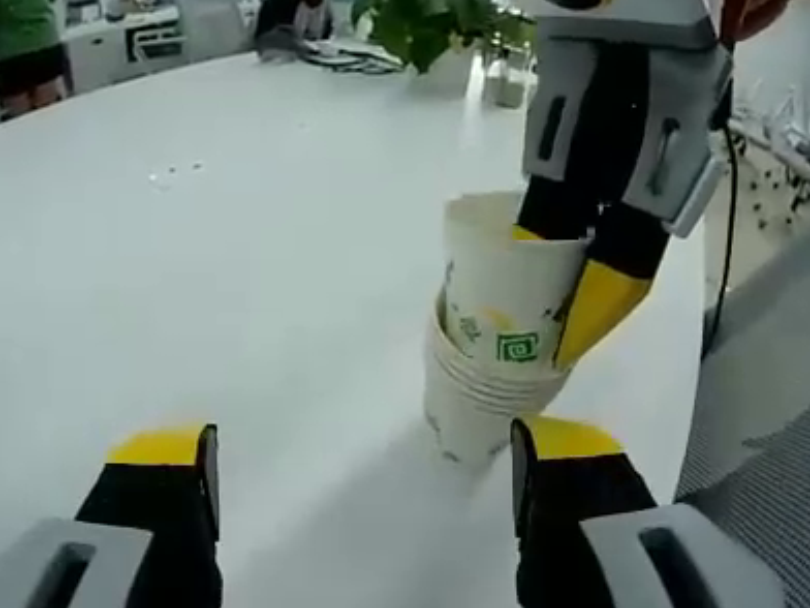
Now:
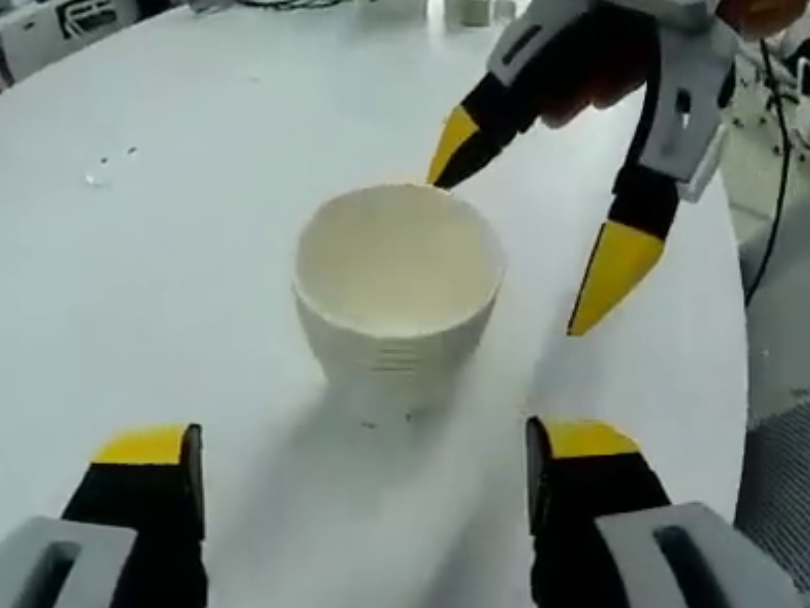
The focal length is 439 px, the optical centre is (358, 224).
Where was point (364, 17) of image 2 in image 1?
[412, 88]
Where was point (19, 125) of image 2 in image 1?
[91, 127]
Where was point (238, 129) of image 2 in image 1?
[289, 166]
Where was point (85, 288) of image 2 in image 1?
[144, 262]
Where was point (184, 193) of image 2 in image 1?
[238, 207]
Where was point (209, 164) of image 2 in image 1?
[262, 189]
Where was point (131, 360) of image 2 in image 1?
[175, 318]
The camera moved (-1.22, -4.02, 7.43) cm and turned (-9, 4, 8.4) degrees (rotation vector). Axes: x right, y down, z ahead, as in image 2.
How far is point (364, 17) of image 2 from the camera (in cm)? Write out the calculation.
Match in image 1: (412, 88)
Lens distortion: too large to triangulate
Depth ~ 76.9 cm
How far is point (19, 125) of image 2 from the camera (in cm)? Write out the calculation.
Match in image 1: (91, 127)
Lens distortion: too large to triangulate
Depth ~ 52.7 cm
